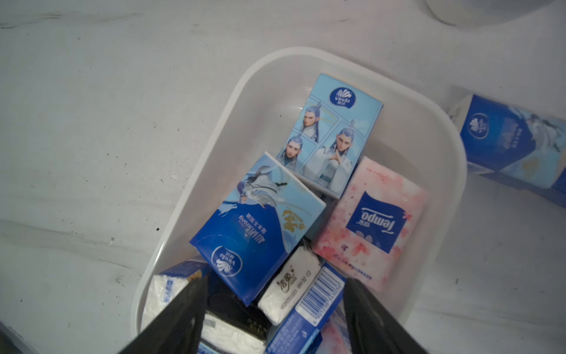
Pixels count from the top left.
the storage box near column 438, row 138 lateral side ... right
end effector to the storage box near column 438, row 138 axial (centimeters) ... 6.9
